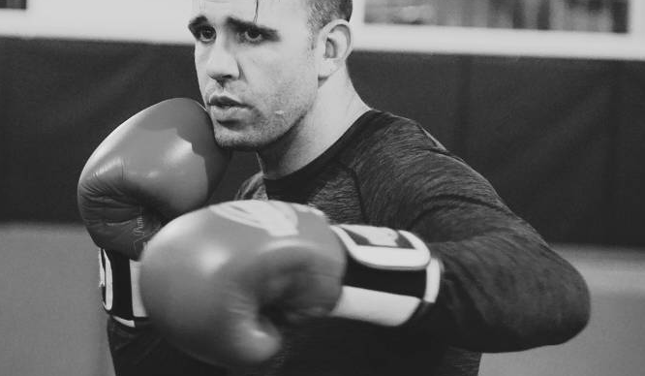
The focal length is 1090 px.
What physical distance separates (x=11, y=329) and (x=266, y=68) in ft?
9.53

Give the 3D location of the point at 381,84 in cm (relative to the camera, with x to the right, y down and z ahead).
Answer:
(22, -40, 427)

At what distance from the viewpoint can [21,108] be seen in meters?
4.24

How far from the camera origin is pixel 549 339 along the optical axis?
1.12m

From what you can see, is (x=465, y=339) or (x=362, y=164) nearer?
(x=465, y=339)

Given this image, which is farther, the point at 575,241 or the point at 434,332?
the point at 575,241

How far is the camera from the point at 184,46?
13.8ft

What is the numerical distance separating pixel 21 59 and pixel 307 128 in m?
2.99

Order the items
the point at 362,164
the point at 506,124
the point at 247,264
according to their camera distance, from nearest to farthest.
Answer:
the point at 247,264, the point at 362,164, the point at 506,124

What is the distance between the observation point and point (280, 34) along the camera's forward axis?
4.93 feet

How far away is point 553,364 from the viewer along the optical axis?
158 inches

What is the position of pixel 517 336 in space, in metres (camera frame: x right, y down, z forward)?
(0.19, 0.14, 1.07)

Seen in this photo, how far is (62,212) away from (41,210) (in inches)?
3.4

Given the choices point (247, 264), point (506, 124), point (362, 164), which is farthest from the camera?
point (506, 124)

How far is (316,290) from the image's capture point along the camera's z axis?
1.03 m

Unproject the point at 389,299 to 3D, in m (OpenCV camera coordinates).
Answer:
(0.06, 0.11, 1.05)

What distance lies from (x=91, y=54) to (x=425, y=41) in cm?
149

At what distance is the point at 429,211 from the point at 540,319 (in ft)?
0.68

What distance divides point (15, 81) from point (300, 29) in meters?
2.98

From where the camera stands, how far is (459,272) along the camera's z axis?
1073mm

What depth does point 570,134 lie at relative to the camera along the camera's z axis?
171 inches

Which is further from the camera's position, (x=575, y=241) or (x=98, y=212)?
(x=575, y=241)

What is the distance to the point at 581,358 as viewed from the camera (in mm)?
4016
